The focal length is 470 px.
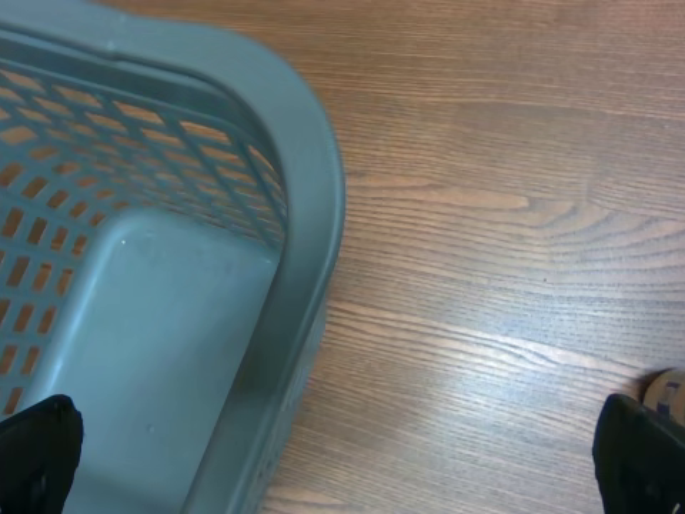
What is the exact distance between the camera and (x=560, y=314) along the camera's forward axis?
1.277 ft

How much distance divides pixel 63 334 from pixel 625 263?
0.502 meters

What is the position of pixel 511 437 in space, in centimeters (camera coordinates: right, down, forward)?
(13.6, 14.6, 37.6)

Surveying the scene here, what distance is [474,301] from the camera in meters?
0.401

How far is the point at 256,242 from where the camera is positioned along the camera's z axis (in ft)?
1.332

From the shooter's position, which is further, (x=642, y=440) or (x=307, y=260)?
(x=307, y=260)

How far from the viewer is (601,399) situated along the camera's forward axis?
37.2 cm

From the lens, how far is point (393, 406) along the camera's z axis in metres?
0.394

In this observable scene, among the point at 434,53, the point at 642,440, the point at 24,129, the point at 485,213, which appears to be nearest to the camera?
the point at 642,440

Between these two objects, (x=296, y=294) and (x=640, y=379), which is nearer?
(x=296, y=294)

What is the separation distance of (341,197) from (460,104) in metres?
0.341

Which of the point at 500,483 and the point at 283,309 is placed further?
the point at 500,483

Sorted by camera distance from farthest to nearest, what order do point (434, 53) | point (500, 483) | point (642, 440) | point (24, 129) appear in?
point (434, 53) → point (500, 483) → point (24, 129) → point (642, 440)

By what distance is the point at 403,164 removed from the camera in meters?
0.435

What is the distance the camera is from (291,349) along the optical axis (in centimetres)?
13.4

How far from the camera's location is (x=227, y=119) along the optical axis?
17.7 centimetres

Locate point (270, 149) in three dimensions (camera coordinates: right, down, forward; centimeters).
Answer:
(-2.4, -3.5, 15.2)

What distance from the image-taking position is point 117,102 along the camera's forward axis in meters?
0.206

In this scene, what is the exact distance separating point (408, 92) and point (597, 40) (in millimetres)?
177

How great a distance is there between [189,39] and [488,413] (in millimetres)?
348

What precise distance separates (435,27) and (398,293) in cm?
26.5

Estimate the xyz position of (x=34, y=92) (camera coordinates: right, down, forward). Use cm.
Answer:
(-16.2, -8.7, 23.7)

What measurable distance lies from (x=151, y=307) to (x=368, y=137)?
26.0 centimetres
